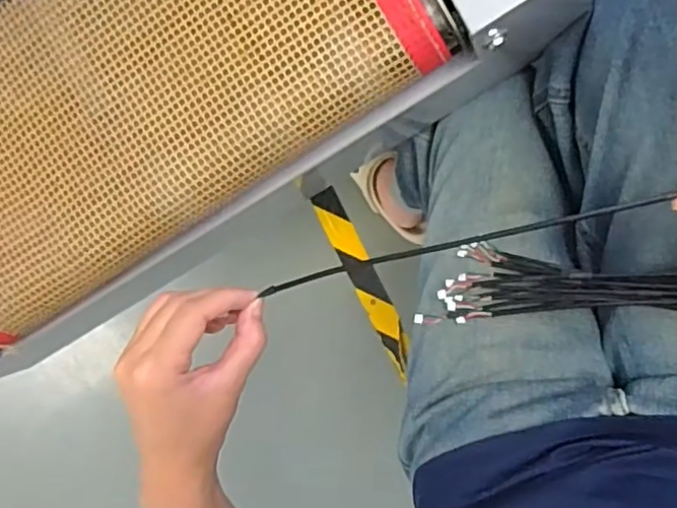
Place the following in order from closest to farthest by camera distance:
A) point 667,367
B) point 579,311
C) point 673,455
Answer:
point 673,455, point 667,367, point 579,311

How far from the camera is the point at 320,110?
0.402 meters

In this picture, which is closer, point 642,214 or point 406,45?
point 406,45

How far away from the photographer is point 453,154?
1.712 feet

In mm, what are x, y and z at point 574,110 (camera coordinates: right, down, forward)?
(183, -110, 469)

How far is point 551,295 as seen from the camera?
1.464ft

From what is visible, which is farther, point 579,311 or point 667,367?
point 579,311

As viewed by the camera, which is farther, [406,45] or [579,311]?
[579,311]

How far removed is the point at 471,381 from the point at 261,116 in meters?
0.234

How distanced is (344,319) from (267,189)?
33.38 inches

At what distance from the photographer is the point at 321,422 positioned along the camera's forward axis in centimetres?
129.4

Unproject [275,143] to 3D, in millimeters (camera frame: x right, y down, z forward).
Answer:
(-37, -70, 417)

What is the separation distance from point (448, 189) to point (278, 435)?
883 mm

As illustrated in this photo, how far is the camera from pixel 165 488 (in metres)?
0.360

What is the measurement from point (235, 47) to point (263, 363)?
933mm

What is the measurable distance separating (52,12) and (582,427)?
434 mm

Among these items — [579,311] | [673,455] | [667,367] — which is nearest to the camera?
[673,455]

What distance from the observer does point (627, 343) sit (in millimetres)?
438

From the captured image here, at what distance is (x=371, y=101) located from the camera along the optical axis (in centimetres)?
40.5

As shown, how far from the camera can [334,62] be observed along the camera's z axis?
1.279ft

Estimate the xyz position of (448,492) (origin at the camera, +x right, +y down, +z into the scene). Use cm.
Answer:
(7.8, 16.5, 43.1)

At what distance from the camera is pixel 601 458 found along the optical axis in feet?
1.213

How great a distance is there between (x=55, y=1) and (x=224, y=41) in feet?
0.391
